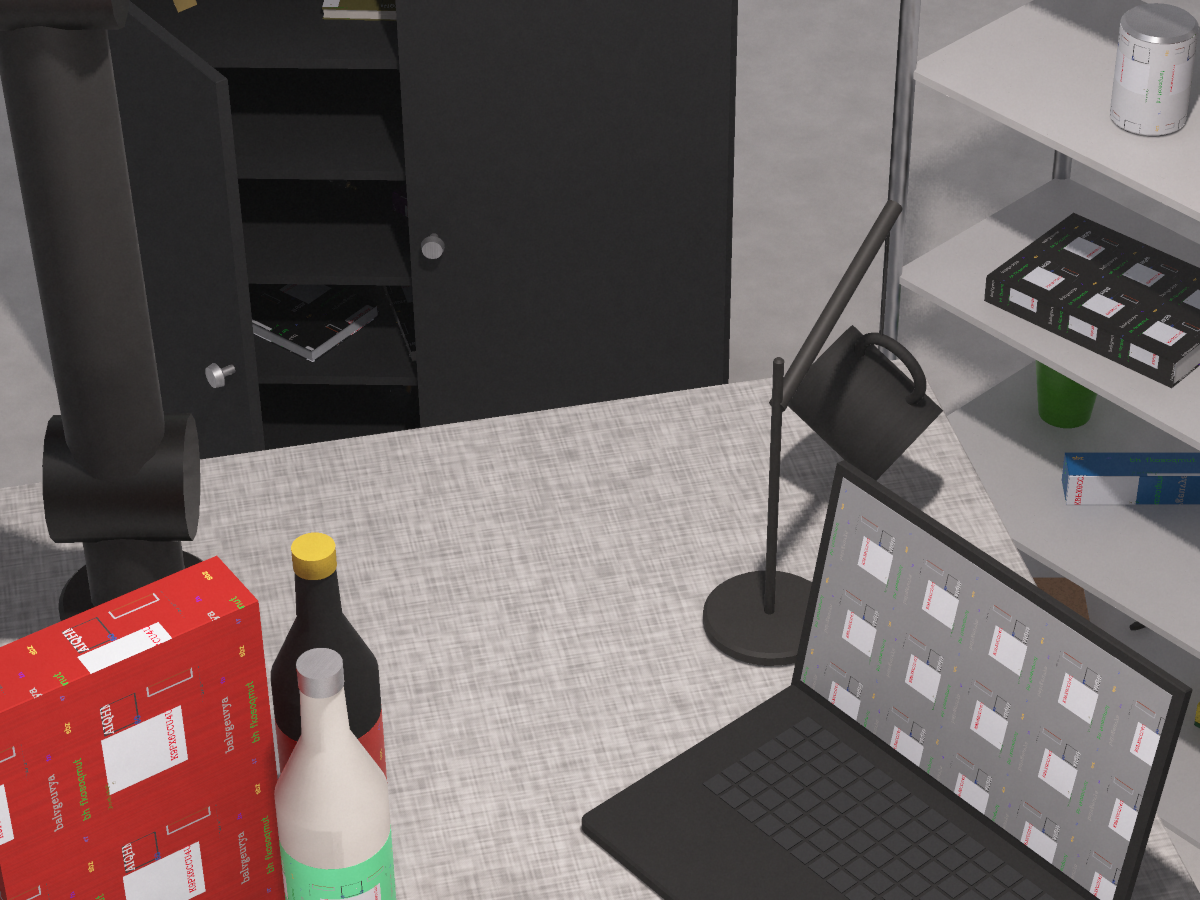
- measured depth of the mug seen at [865, 401] (metres): 2.35
- nearest pick (the surface at [669, 66], the laptop seen at [916, 740]): laptop seen at [916, 740]
- camera range to the surface at [1077, 820] (metres): 2.07
- real distance the mug seen at [865, 401] to the bottle seen at [332, 798] (metres): 0.66
- Euclidean distance the surface at [1077, 820] to the surface at [669, 66] (metres): 1.36
- depth reading for the bottle seen at [332, 798] (metres): 1.89
